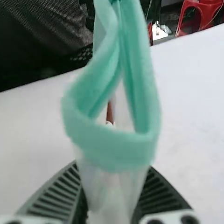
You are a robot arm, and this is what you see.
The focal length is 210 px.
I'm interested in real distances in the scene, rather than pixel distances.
The direct distance between point (159, 164) and point (191, 47) works out to 296 millimetres.
distance from point (31, 179) to point (65, 140) is roughly 68 millimetres
Point (65, 140) appears at a camera distance of 310 millimetres.
